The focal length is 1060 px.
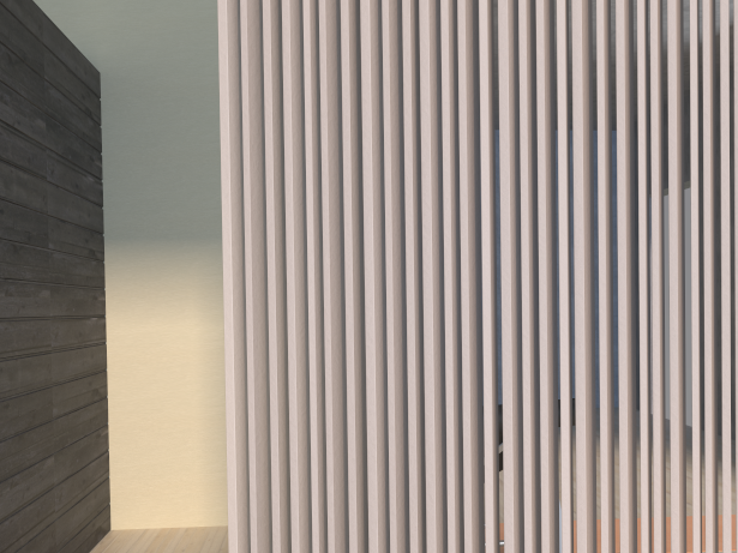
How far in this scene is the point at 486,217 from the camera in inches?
63.5

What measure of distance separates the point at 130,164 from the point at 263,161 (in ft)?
11.9

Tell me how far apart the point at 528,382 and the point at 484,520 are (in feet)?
0.77

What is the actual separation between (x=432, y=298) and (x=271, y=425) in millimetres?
307

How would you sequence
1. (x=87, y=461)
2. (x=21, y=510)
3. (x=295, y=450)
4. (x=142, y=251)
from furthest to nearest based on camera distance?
1. (x=142, y=251)
2. (x=87, y=461)
3. (x=21, y=510)
4. (x=295, y=450)

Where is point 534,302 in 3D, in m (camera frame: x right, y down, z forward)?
(0.26, 0.04, 1.64)

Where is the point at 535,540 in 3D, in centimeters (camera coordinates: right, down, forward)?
(26, 41, 162)

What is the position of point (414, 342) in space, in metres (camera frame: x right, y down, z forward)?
(0.07, 0.10, 1.60)

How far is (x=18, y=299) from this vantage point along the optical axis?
3630mm

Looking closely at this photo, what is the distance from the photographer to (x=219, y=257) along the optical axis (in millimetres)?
5115

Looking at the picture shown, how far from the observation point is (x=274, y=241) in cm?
160

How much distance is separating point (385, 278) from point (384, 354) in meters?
0.12

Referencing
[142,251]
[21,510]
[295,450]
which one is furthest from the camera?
[142,251]

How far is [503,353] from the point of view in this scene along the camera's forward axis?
1.61 meters

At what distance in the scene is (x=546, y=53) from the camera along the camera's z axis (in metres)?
1.64

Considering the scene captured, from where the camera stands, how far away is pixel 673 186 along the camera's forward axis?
163cm

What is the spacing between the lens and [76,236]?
451 centimetres

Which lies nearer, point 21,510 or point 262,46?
point 262,46

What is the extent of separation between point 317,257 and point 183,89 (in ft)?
12.2

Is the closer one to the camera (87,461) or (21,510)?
(21,510)

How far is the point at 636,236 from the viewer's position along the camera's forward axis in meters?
10.2

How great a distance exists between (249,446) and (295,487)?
3.7 inches

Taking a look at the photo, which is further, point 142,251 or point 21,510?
point 142,251
